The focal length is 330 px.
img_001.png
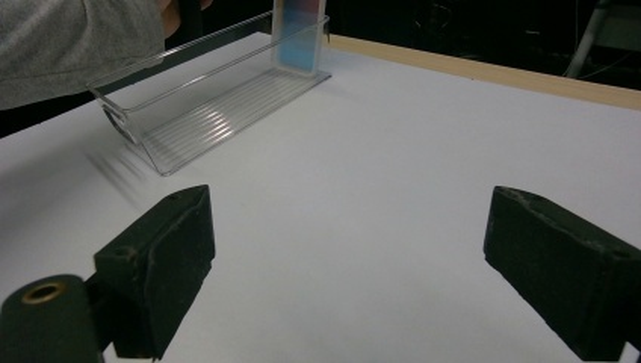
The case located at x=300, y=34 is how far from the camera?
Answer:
I'd say 374 millimeters.
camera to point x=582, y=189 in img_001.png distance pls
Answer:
Depth: 244 millimeters.
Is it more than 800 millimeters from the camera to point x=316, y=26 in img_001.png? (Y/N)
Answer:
N
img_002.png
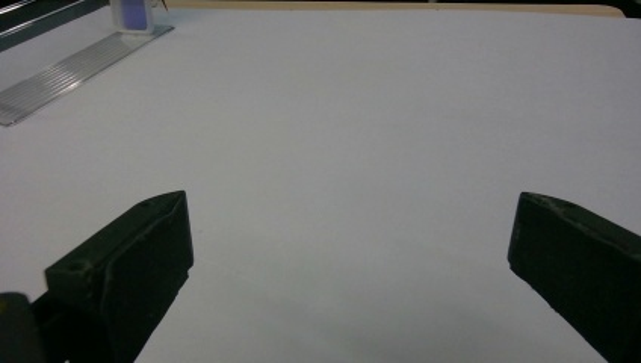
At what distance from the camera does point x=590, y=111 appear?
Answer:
It's roughly 235 millimeters from the lens.
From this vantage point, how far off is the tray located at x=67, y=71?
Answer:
410 millimeters or so.
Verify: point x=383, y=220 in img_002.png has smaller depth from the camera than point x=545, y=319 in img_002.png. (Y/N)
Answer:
N
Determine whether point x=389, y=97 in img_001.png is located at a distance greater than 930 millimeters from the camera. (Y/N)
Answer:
N
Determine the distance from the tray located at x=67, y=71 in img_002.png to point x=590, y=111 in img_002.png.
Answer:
roughly 549 millimeters
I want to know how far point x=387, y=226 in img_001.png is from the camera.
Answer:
Roughly 239 millimeters.
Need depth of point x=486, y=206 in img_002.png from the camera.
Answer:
190 millimeters.
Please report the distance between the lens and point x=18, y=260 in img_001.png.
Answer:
The camera is 254 millimeters from point x=18, y=260 in img_001.png.
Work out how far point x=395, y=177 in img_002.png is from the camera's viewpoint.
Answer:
Looks like 215 millimeters.
